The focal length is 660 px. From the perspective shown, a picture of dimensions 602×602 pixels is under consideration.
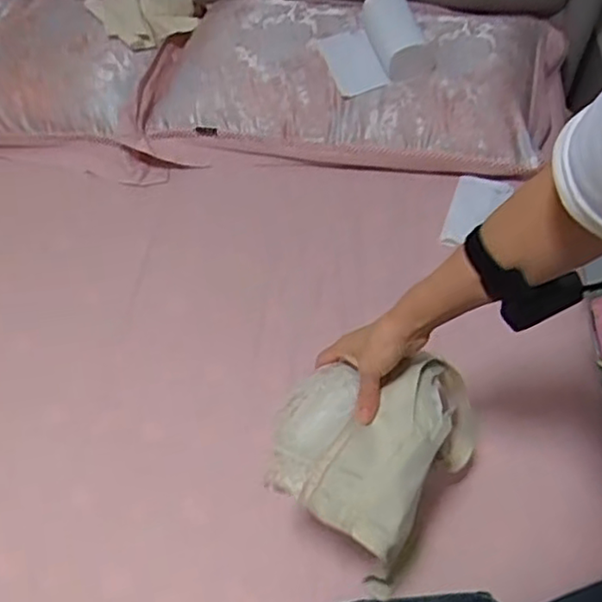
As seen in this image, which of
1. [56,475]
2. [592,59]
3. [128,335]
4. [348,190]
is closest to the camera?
[56,475]

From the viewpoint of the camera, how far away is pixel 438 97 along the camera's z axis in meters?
1.12

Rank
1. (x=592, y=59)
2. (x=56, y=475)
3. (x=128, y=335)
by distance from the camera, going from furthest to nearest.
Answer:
(x=592, y=59), (x=128, y=335), (x=56, y=475)

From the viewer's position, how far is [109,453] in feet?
2.98

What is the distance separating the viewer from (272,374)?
998mm

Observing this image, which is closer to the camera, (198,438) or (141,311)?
(198,438)

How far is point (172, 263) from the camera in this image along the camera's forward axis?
3.602ft

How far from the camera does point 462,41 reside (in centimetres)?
117.7

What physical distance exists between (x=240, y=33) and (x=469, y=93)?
42.7cm

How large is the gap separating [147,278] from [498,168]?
0.60 metres

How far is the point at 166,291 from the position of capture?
1074 millimetres

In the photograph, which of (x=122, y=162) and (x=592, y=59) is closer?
(x=122, y=162)

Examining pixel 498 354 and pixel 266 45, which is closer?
pixel 498 354

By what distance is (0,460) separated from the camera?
899 millimetres

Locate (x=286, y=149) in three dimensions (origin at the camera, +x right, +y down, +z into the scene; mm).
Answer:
(-25, -266, 1163)

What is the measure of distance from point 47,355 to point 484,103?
0.81 m

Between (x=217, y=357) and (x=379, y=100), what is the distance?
0.52 meters

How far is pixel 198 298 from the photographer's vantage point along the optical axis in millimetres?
1074

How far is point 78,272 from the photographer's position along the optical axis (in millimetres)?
1075

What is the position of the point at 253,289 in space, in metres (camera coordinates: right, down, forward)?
(-0.077, -0.019, 1.083)

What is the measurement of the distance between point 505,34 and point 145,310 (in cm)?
79.6

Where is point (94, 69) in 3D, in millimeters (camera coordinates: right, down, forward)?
(-363, -407, 1155)

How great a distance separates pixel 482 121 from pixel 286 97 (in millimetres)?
333
